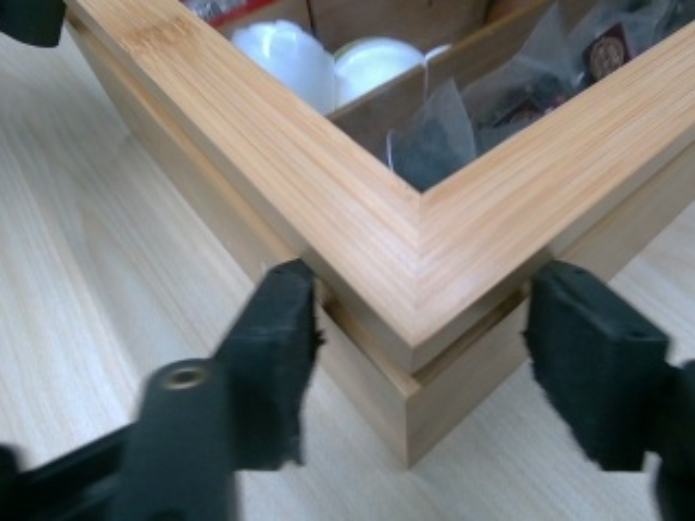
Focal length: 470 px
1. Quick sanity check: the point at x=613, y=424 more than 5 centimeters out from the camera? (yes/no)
Yes
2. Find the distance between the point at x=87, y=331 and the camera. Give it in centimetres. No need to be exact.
20 centimeters
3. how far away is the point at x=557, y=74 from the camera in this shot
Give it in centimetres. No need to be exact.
17 centimeters
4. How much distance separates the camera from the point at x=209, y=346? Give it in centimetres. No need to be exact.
19 centimeters
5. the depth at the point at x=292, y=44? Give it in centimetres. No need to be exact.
16 centimeters
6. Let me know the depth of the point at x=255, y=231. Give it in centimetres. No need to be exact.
11 centimeters
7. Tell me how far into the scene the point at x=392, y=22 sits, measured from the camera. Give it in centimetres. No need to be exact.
22 centimeters
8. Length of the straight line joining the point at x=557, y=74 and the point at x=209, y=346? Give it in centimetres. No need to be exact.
17 centimeters
